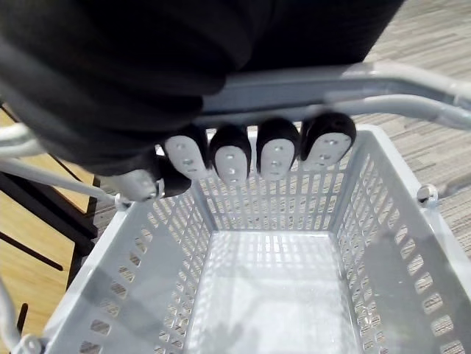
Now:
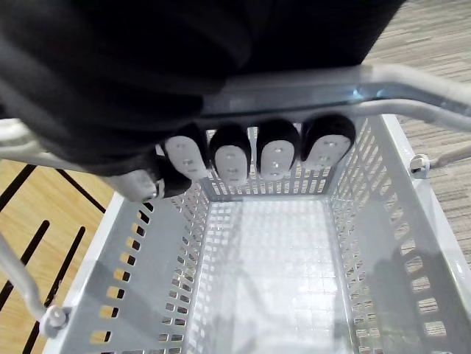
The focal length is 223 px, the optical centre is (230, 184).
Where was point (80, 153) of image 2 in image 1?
on the gripper
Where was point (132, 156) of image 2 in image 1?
on the gripper
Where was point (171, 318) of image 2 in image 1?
out of view
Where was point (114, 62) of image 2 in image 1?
on the gripper
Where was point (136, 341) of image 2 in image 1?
out of view
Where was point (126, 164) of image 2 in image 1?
on the gripper
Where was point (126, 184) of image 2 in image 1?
on the gripper
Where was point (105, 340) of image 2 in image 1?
out of view
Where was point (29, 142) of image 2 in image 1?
on the gripper
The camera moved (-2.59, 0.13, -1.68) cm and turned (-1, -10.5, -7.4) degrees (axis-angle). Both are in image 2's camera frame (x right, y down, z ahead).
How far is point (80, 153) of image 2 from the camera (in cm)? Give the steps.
In image 1: it moves with the camera, so can't triangulate
Depth by eye ≈ 6.2 cm
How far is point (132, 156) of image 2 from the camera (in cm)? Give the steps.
In image 1: it moves with the camera, so can't triangulate
Depth by eye ≈ 7.0 cm
